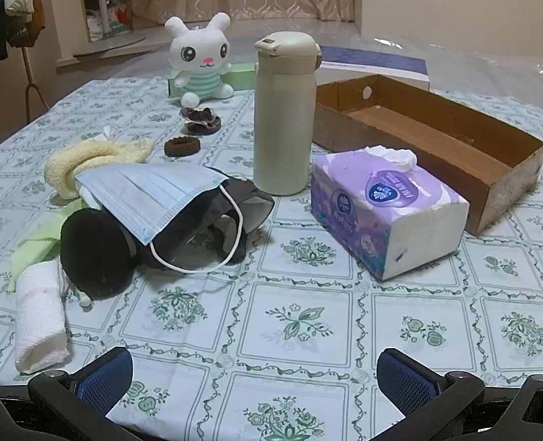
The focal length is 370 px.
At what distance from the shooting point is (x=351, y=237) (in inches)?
13.38

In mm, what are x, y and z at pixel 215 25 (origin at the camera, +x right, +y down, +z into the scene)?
(-102, -378, 654)

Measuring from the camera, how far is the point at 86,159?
1.433ft

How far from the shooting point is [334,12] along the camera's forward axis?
1908 millimetres

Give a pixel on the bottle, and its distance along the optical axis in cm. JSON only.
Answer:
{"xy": [283, 114], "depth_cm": 38.3}

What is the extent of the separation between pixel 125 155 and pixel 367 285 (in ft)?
1.036

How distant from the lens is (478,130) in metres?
0.512

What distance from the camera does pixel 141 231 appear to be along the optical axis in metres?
0.297

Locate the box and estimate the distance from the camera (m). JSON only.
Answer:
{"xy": [447, 134], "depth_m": 0.565}

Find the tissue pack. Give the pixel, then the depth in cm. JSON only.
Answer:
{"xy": [387, 210], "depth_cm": 29.0}

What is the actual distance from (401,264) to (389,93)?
0.433 metres

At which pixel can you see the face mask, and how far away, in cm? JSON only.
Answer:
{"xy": [150, 195], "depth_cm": 32.2}

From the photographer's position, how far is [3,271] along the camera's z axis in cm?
33.9

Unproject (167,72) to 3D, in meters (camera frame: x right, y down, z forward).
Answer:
(-0.269, -0.398, 0.924)

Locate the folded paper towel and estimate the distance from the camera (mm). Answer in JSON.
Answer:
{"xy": [39, 326], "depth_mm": 245}

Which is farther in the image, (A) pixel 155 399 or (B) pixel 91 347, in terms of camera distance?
(B) pixel 91 347

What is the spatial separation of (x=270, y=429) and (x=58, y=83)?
1.998 metres

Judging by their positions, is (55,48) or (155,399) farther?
(55,48)

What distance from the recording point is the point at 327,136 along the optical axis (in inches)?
20.18

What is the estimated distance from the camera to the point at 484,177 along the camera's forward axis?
0.461 metres

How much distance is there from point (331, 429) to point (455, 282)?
176mm

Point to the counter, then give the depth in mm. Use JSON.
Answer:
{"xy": [306, 316], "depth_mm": 289}

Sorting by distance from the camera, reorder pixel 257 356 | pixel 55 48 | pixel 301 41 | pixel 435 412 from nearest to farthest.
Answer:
pixel 435 412
pixel 257 356
pixel 301 41
pixel 55 48
